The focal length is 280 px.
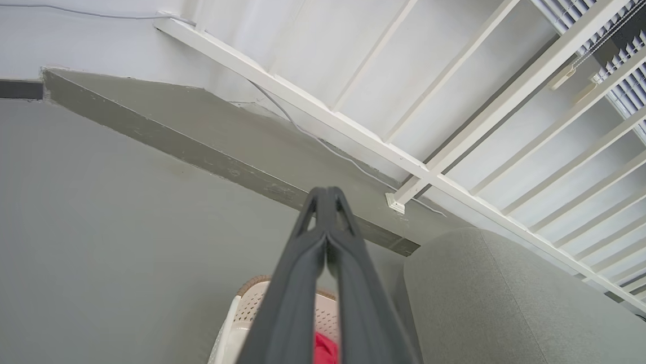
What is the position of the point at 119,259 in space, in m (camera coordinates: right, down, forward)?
(-0.351, 0.135, 0.457)

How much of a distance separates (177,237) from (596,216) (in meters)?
1.548

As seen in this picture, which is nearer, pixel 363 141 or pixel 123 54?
pixel 123 54

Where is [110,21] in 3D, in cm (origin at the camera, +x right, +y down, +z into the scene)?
(-44.1, -33.4, 53.7)

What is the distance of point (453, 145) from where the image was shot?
846 mm

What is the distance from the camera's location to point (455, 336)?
1.669 ft

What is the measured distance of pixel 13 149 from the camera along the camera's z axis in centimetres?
46.7

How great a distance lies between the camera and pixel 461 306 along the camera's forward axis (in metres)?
0.530

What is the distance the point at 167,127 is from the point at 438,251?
693 mm

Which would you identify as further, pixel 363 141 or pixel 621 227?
pixel 621 227

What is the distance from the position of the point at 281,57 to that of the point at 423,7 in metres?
0.477

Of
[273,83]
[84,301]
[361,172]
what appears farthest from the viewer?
[361,172]

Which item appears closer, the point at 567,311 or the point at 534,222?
the point at 567,311

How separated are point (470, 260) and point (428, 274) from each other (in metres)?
0.101

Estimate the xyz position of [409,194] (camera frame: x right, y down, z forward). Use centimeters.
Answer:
(29.5, 4.2, 94.7)

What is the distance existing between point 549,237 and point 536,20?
2.872 ft

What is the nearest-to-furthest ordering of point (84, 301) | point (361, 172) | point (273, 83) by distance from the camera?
point (84, 301) → point (273, 83) → point (361, 172)

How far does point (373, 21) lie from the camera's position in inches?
32.99

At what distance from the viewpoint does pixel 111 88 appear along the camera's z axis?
60.3 centimetres

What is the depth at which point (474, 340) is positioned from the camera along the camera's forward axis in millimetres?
480

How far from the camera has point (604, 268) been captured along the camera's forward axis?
1295 millimetres

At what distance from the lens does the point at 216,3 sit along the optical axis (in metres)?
0.640

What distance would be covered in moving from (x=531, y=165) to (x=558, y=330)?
79.3cm
